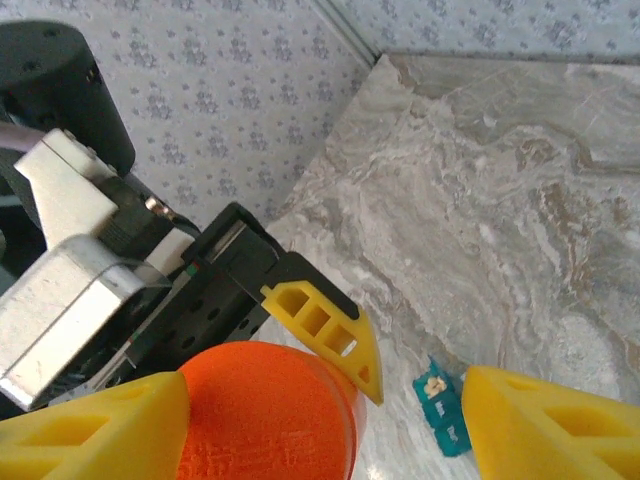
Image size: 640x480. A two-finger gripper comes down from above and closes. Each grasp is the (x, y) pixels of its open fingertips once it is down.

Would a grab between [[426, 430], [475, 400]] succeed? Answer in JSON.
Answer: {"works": true}

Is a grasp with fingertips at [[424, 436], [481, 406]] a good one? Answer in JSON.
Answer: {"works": true}

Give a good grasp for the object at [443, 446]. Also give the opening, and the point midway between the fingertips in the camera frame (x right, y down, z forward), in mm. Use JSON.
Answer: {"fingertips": [[425, 423], [472, 399]], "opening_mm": 62, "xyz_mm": [141, 190, 430]}

